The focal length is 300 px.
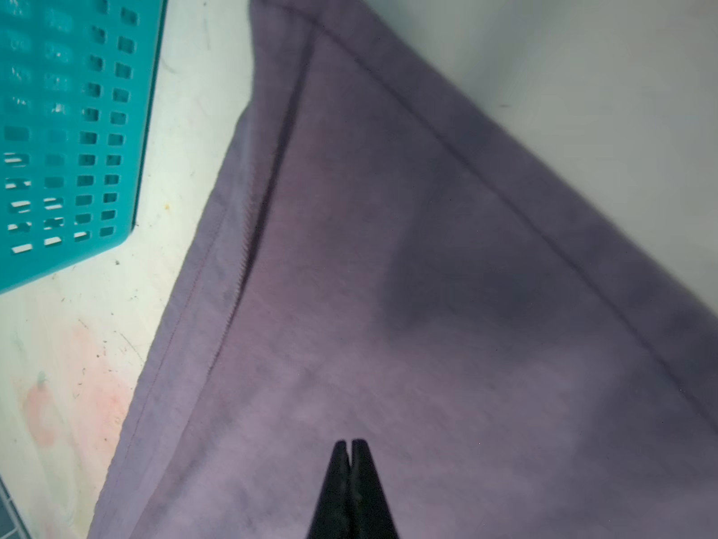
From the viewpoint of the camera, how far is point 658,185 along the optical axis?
0.281 feet

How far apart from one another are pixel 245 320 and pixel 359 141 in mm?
106

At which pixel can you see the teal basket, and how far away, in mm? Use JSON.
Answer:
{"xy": [25, 140], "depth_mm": 121}

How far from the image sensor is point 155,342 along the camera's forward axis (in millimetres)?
212

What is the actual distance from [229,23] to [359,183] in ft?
0.304

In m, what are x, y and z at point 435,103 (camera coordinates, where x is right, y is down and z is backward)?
(0.025, -0.052, -0.104)

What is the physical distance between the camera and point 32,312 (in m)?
0.322

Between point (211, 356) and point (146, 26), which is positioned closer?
point (146, 26)

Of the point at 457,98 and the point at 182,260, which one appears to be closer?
the point at 457,98

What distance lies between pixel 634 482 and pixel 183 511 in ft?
0.989

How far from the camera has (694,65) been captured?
79 millimetres

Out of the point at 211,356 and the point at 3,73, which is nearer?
the point at 3,73

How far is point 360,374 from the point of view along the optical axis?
137 millimetres

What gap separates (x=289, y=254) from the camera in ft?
0.463

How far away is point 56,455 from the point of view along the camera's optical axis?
386 mm

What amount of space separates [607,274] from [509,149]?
1.77 inches

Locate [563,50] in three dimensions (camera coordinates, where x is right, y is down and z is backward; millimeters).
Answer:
(56, -57, -89)

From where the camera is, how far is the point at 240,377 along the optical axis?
17.4 cm
